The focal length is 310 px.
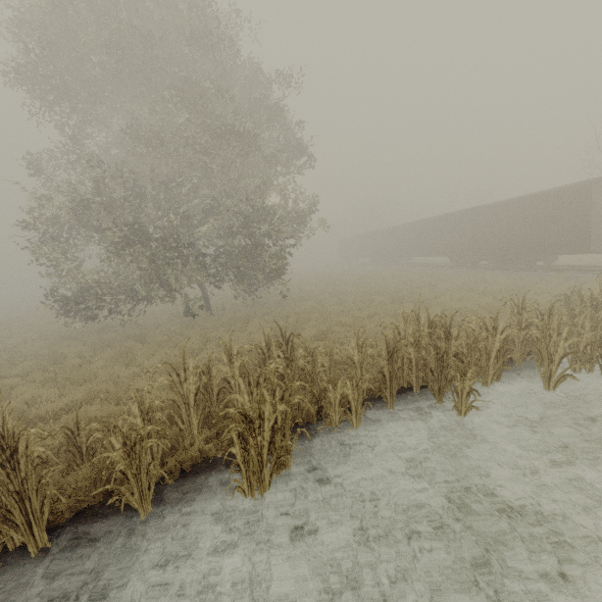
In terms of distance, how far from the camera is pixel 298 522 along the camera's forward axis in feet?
14.6

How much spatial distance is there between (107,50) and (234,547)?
18707 millimetres

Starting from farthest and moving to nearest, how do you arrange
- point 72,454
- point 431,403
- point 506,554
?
1. point 431,403
2. point 72,454
3. point 506,554

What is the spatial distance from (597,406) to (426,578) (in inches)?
216

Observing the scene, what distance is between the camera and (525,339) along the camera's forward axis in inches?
306

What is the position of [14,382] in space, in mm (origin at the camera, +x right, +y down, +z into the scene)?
(-9559, 2733, 10566)

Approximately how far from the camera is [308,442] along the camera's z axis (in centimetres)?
606

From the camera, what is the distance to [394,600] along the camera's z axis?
341 cm

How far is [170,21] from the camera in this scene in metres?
15.2

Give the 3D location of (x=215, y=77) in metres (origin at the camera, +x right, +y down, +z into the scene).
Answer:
(-4.19, -10.90, 15.46)

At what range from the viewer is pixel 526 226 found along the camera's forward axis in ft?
64.7

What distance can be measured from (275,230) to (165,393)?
11.5m

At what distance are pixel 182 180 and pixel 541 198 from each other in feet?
66.1

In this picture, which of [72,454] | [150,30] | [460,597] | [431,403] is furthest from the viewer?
[150,30]

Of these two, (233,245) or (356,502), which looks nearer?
(356,502)

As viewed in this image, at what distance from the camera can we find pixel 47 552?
14.0ft

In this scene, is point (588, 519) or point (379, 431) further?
point (379, 431)

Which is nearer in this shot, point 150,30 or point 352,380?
point 352,380

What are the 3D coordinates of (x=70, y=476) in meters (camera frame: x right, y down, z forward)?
(-3.81, 2.89, 5.21)

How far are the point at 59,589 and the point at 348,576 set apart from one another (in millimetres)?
3492

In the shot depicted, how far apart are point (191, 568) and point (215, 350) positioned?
25.9 feet

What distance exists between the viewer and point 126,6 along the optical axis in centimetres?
1336

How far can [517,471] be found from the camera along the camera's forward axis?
4978 millimetres
